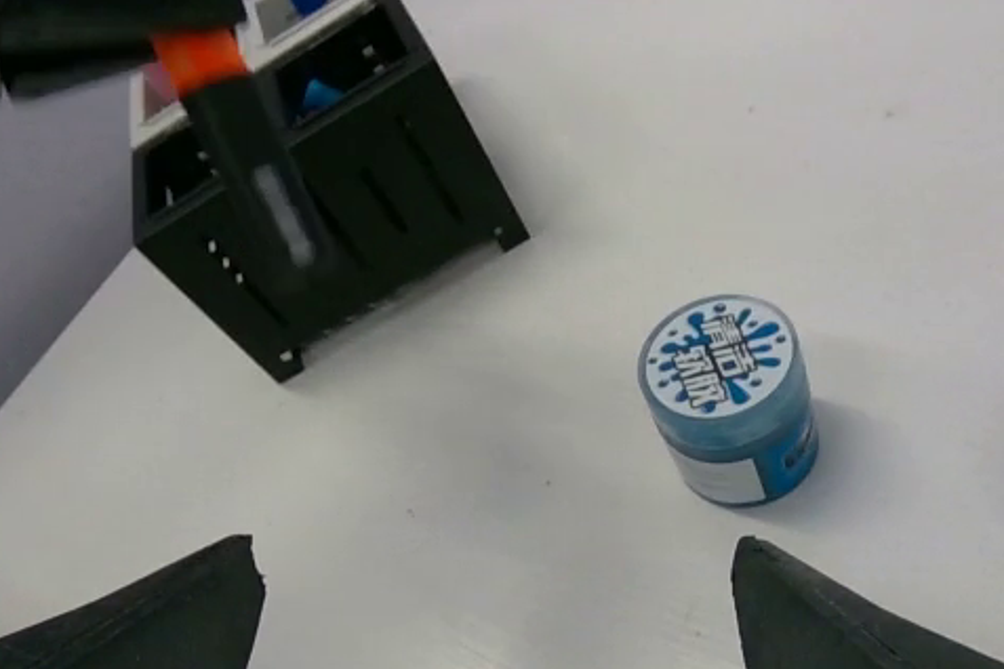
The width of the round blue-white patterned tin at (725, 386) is 5.9 centimeters.
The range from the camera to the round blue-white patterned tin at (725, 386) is 31.4 centimeters.
